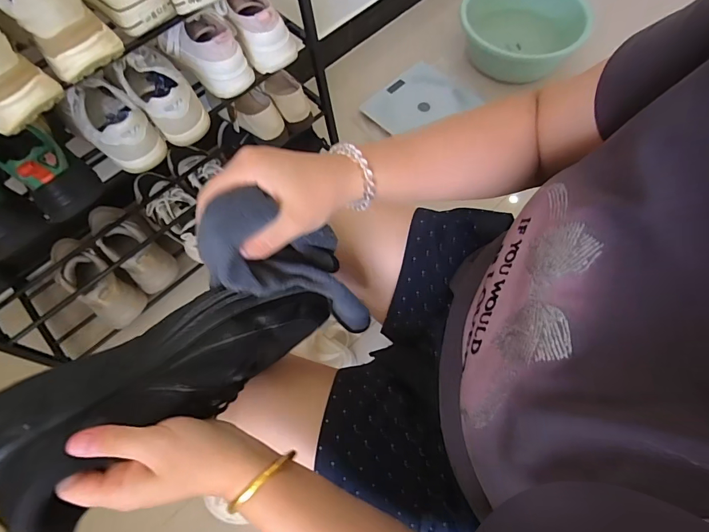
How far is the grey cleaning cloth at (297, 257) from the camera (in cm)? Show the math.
Edges: (199, 256), (369, 312)
Real span ≈ 14.6 cm
Span in pixels = sqrt((369 - 199)^2 + (312 - 256)^2) = 179 px
Focal length ≈ 400 px
Distance from the camera = focal length * real span / span in pixels = 400 * 14.6 / 179 = 32.6 cm
